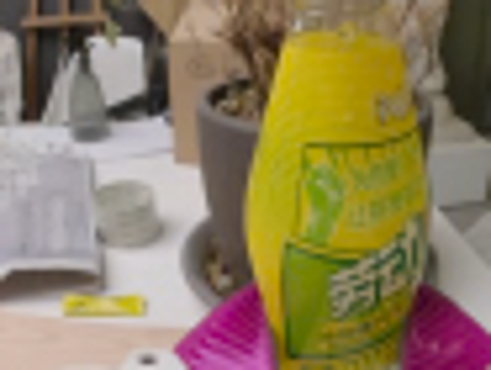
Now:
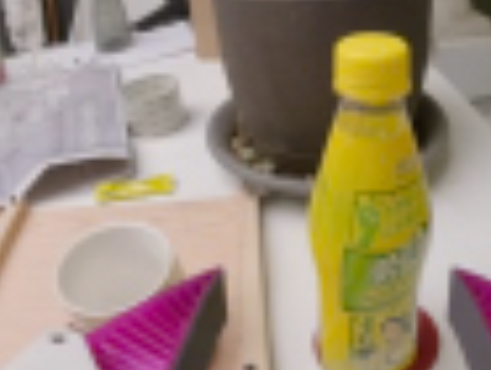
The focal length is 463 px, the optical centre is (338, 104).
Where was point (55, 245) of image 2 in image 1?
[18, 355]
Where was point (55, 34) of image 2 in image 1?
[33, 103]
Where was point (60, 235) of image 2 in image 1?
[24, 344]
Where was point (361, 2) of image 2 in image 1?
hidden
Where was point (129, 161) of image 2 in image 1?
[97, 275]
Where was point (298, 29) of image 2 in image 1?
hidden
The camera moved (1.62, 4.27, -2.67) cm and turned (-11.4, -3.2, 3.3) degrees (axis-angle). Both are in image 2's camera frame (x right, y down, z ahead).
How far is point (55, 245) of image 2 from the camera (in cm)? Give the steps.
Match in image 1: (18, 355)
Lens distortion: too large to triangulate
Depth: about 38.1 cm
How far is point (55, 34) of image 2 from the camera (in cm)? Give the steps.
Match in image 1: (33, 103)
Lens distortion: too large to triangulate
Depth: about 223.3 cm
